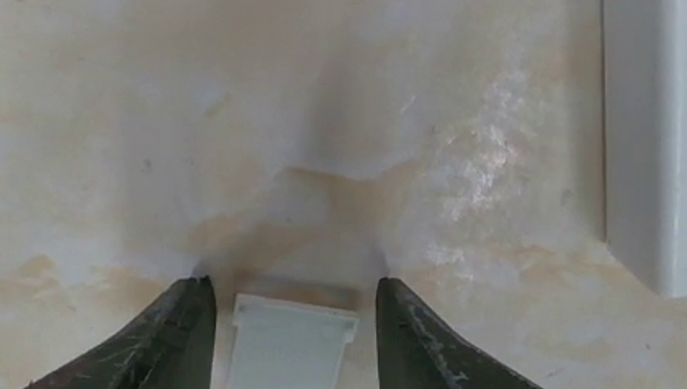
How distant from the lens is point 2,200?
140mm

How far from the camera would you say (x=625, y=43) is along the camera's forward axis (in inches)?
5.07

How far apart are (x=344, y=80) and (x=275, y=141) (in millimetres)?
18

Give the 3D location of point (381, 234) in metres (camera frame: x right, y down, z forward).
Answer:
(0.008, 0.008, 0.149)

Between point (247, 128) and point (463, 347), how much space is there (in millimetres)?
61

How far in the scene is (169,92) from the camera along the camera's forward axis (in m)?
0.135

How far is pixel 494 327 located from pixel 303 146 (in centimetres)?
5.9

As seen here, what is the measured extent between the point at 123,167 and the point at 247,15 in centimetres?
3.9

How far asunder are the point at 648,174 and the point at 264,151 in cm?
7.1

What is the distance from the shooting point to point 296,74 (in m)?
0.136

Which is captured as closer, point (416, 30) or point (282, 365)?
point (416, 30)

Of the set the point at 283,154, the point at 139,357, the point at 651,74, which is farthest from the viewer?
the point at 283,154

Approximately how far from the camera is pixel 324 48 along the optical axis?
0.443 feet

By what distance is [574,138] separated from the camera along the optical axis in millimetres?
145

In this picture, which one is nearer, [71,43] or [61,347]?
[71,43]

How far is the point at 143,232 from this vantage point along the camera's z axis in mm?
145

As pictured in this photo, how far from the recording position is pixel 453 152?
0.144m

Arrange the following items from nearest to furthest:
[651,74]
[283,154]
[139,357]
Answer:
[139,357] < [651,74] < [283,154]

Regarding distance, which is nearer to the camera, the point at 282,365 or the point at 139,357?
the point at 139,357

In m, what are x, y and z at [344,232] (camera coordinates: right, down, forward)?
(0.000, 0.008, 0.148)

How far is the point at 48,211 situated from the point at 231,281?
40 millimetres

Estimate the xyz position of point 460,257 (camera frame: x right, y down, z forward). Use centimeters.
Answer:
(2.5, 1.3, 15.2)

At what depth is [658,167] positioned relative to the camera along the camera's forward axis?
0.407ft
